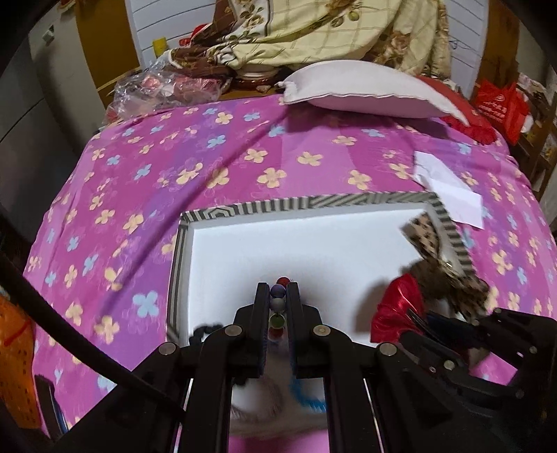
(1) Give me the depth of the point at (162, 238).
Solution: Around 10.0 inches.
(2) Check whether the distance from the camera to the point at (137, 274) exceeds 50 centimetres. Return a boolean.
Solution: false
